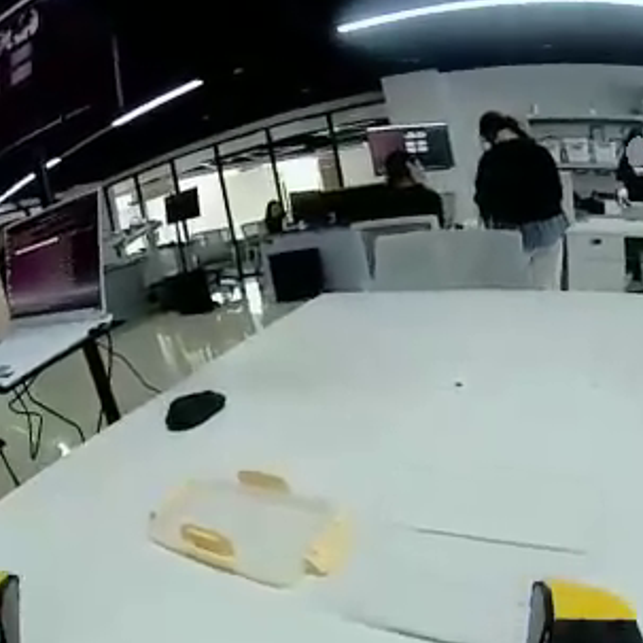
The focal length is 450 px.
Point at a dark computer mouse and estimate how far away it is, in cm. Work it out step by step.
Location: (189, 408)
Opposite edges: (166, 417), (224, 402)
Apparent size = √((224 − 166)² + (417 − 402)²) = 60 px
Real size ≈ 9.0 cm
Depth = focal length × real size / apparent size = 450 × 9.0 / 60 = 67.5 cm
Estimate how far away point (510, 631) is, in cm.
23.8
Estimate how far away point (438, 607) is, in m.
0.278
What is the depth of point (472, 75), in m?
3.857
